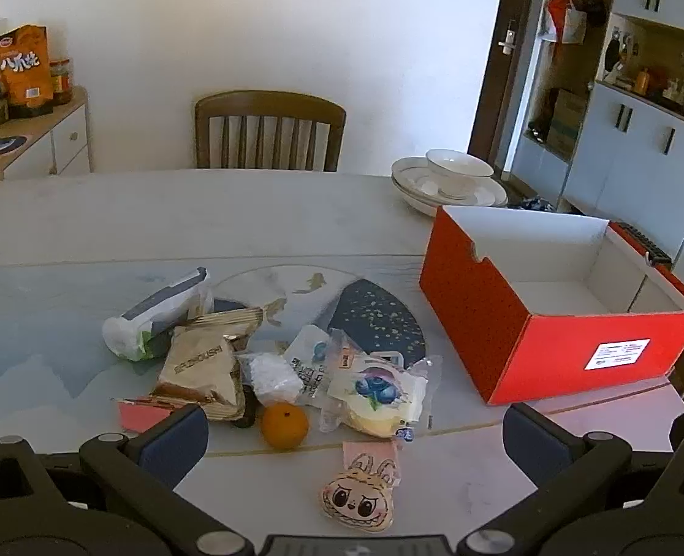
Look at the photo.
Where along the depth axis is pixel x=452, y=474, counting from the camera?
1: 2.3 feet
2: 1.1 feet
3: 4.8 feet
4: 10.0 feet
2
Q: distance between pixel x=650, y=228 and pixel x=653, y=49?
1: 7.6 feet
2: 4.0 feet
2
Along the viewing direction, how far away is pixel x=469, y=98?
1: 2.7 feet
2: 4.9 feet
2
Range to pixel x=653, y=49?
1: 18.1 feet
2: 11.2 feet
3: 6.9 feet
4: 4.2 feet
3
